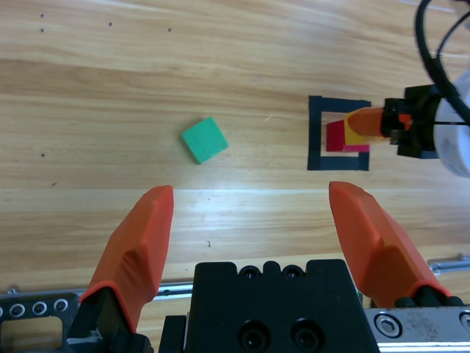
Please work out how wide the green cube at (204, 140) is. (Unit: millimeters) Just the number.
44
depth of the tape square at (316, 140)
(Unit: millimeters) Just the number.
403
Camera-to-green cube at (204, 140) range, in millimeters? Just the number.
322
